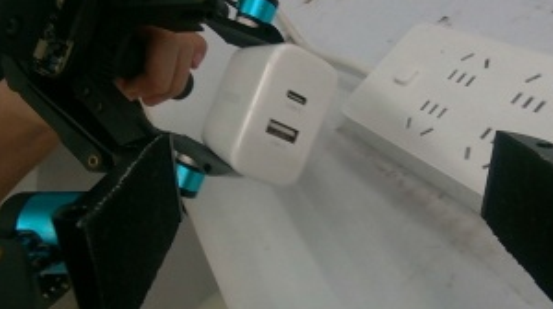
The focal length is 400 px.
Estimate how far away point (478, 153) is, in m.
0.206
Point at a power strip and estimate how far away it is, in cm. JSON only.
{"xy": [459, 87], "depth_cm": 23.2}
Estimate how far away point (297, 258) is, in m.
0.267
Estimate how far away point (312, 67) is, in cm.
14.4
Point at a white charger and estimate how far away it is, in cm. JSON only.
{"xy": [279, 81], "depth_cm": 14.2}
